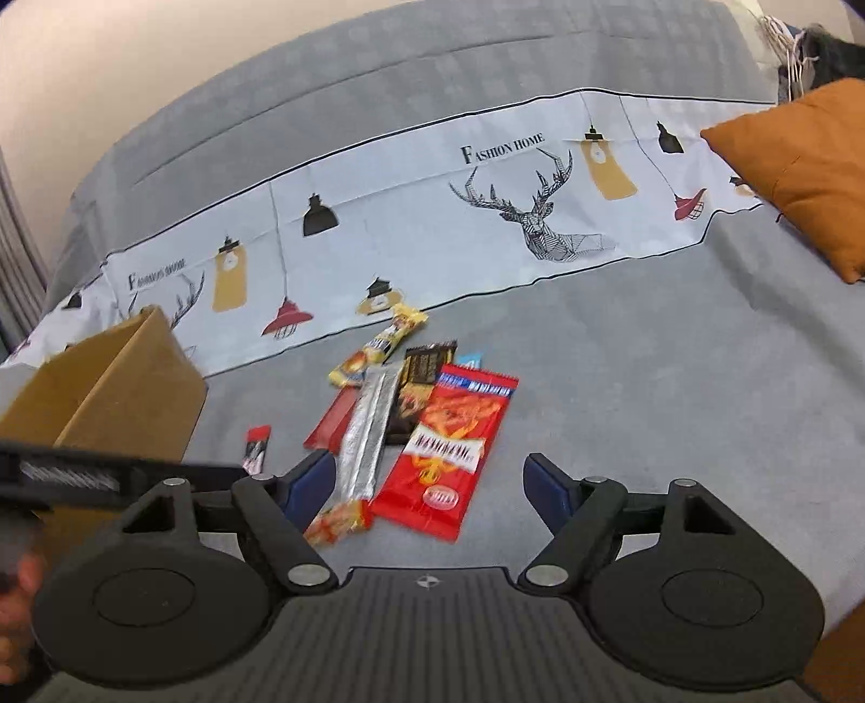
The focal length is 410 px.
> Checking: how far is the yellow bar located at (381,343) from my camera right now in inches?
15.7 in
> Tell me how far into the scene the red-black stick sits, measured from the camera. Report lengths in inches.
13.7 in
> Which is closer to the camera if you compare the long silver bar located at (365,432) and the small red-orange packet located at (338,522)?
the small red-orange packet
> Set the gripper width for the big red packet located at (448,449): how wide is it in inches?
2.2 in
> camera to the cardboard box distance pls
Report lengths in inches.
11.3 in
